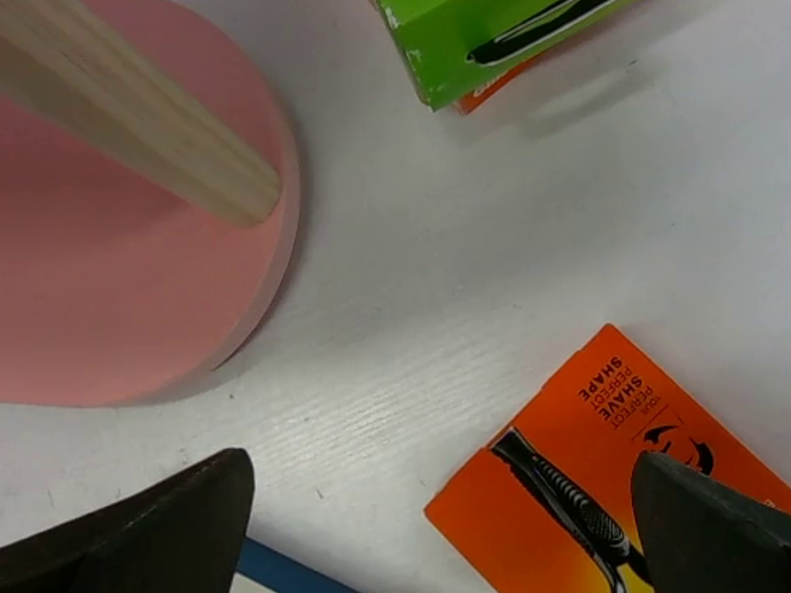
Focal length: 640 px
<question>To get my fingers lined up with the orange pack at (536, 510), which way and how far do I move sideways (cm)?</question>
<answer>right 3.7</answer>
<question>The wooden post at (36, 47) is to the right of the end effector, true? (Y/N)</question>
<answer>N</answer>
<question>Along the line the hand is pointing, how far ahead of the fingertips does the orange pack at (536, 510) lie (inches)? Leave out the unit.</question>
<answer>1.1</answer>
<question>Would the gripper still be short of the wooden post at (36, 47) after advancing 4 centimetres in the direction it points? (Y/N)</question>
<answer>Y</answer>
